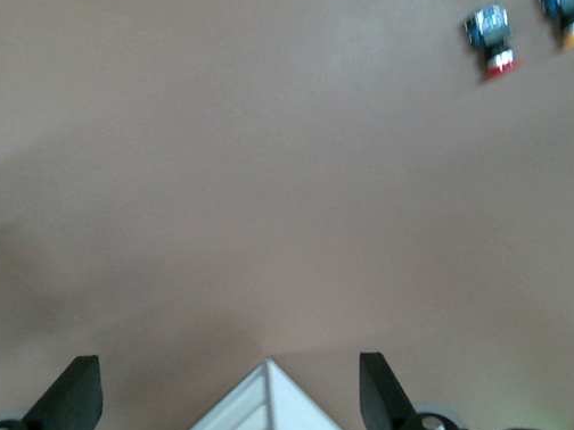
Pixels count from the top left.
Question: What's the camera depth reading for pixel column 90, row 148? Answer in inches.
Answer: About 20.8 inches

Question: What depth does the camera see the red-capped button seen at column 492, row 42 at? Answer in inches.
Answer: About 20.8 inches

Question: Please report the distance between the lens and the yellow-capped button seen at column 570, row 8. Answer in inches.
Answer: About 20.8 inches

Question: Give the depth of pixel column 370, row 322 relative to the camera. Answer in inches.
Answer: About 23.2 inches

